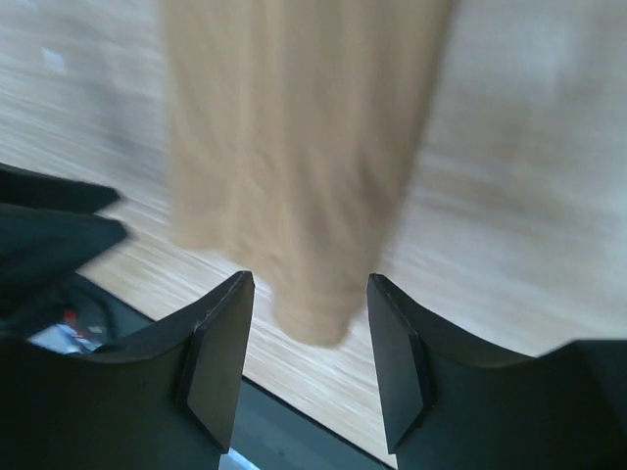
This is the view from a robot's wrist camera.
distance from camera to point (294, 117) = 7.6 inches.
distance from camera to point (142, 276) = 13.5 inches.
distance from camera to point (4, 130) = 14.9 inches.
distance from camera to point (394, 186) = 7.0 inches.
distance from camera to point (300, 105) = 7.4 inches.
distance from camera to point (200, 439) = 3.3 inches.
